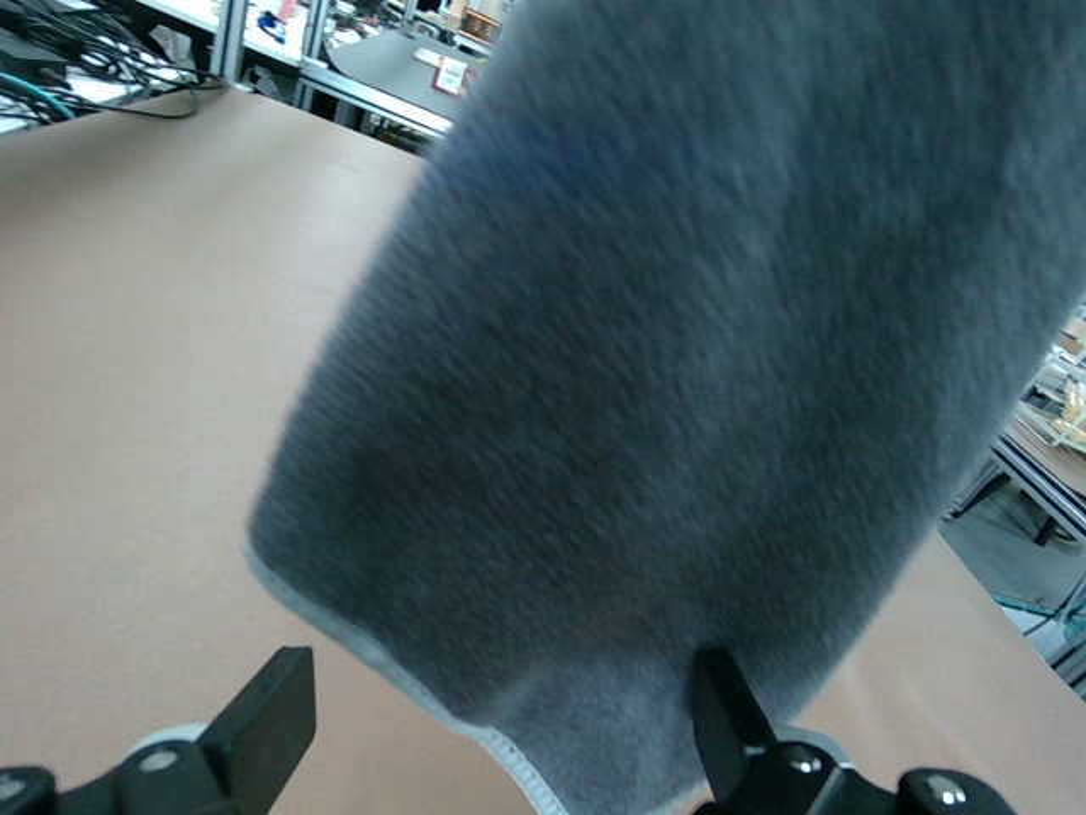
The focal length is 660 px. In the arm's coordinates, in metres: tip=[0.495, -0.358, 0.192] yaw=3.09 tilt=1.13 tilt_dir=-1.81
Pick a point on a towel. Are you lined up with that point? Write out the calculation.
Towel: at (679, 340)
Going straight down, the gripper lands at: (507, 663)
Offset right in the picture: about -0.001 m
Offset up in the picture: about -0.001 m
Picture right, in the arm's axes = (cos(yaw), sin(yaw)) = (cos(3.09), sin(3.09)) = (-0.999, 0.052)
Picture up, in the arm's axes = (-sin(yaw), cos(yaw)) = (-0.052, -0.999)
Move = offset right * picture right + offset up * picture up = -0.001 * (-0.999, 0.052) + (-0.001) * (-0.052, -0.999) = (0.001, 0.001) m
New position = tip + move = (0.495, -0.358) + (0.001, 0.001) = (0.496, -0.357) m
Distance to move = sqrt(0.001^2 + 0.001^2) = 0.001 m
Lined up (within 0.02 m)? 0.001 < 0.02, so yes
